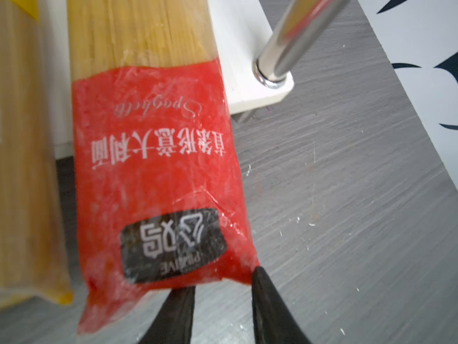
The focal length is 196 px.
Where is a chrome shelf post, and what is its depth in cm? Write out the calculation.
Pixel: (290, 40)
Edges: (278, 22), (310, 46)
Span in pixels = √((310 - 278)² + (46 - 22)²) = 40 px
Actual span ≈ 2.5 cm
Distance = focal length × actual span / span in pixels = 196 × 2.5 / 40 = 12.2 cm
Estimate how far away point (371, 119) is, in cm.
28.9
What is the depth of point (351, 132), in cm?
26.9
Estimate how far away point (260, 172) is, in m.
0.210
